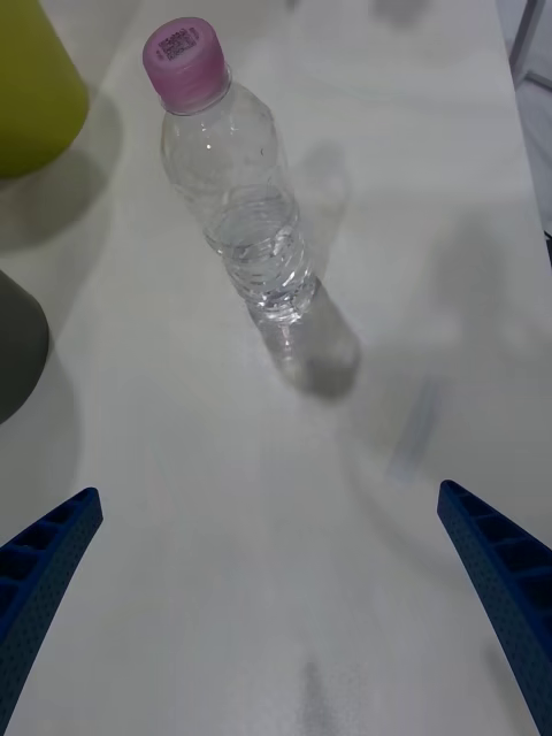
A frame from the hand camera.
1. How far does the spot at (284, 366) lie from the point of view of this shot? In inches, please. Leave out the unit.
14.2
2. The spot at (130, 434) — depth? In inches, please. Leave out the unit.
14.6
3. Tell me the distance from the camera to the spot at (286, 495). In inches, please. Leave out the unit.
13.0
